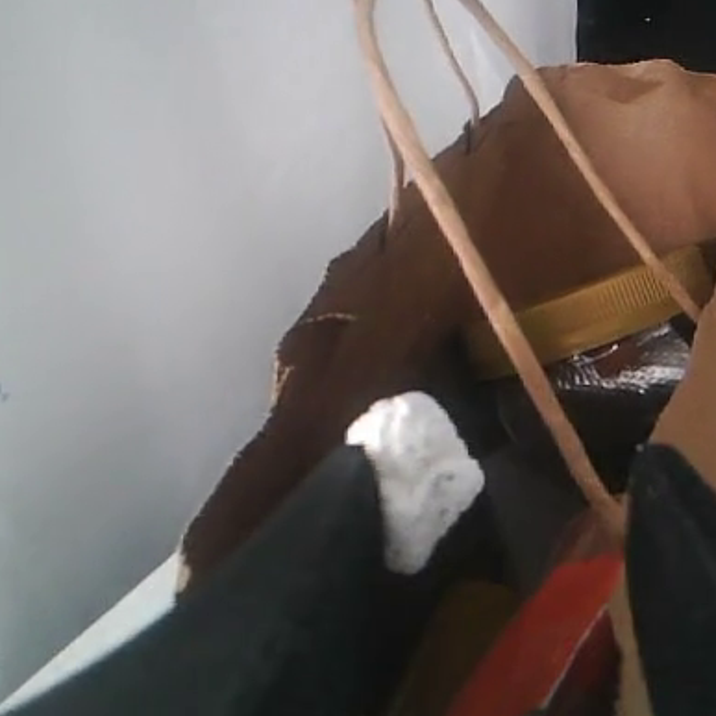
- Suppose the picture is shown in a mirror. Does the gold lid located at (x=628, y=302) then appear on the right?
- no
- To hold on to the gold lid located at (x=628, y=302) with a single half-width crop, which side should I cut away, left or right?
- left
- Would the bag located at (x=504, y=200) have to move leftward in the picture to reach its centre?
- yes
